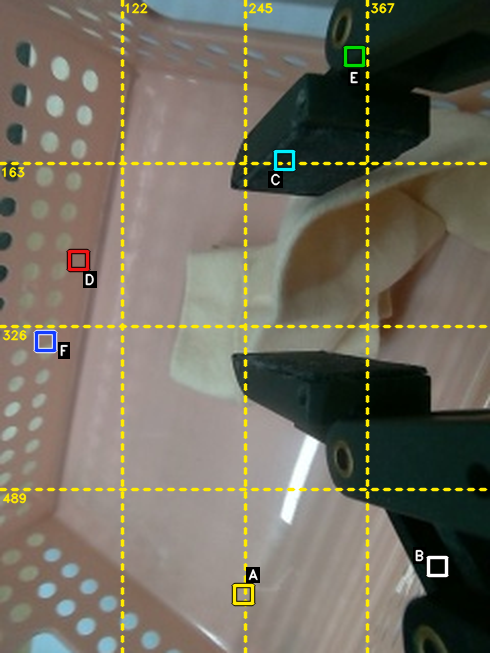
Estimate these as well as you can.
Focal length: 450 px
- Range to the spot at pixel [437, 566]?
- Approximately 63 mm
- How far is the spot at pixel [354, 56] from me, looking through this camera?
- Approximately 63 mm
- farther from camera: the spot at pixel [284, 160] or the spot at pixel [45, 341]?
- The spot at pixel [45, 341]
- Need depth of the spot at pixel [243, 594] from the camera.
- Approximately 228 mm
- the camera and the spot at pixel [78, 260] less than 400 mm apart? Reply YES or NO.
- YES
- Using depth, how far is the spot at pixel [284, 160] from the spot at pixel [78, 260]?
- Approximately 173 mm
